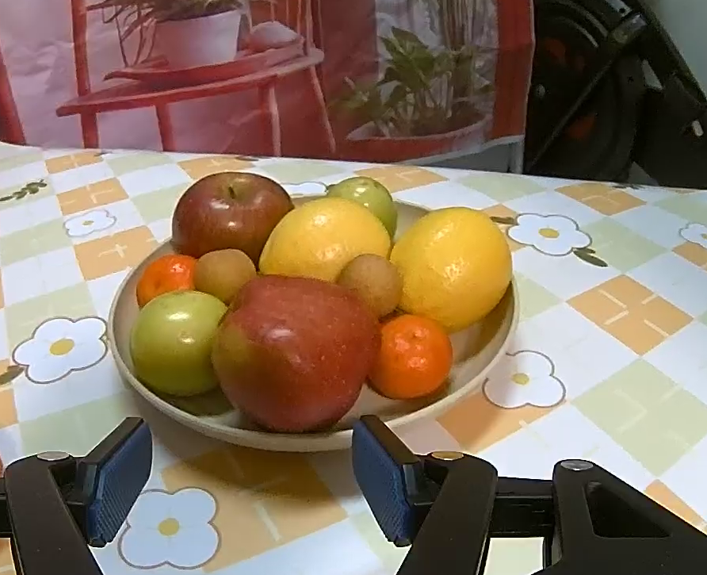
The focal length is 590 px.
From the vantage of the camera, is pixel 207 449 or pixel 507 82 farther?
pixel 507 82

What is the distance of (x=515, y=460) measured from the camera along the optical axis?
0.732 ft

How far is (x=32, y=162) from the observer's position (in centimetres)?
53.2

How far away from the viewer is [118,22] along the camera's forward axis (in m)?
0.796

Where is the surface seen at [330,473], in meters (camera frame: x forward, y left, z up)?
(0.222, 0.007, -0.072)

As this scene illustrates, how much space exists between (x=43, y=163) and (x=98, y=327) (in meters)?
0.315

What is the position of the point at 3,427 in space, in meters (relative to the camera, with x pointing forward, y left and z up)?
(0.238, 0.162, -0.067)

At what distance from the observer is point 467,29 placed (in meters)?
1.096

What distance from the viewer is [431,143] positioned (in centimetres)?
119.7

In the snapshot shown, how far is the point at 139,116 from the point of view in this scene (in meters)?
0.891

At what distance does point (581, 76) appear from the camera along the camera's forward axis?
3.843 feet

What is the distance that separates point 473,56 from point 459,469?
1178mm

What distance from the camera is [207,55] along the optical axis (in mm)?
895

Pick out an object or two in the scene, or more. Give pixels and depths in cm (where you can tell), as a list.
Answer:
- exercise bike (672,116)
- beige bowl (498,341): 25.1 cm

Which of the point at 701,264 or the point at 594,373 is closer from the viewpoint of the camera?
the point at 594,373

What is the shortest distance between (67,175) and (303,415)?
1.336 ft

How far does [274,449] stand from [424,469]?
121 mm

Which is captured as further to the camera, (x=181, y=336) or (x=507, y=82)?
(x=507, y=82)
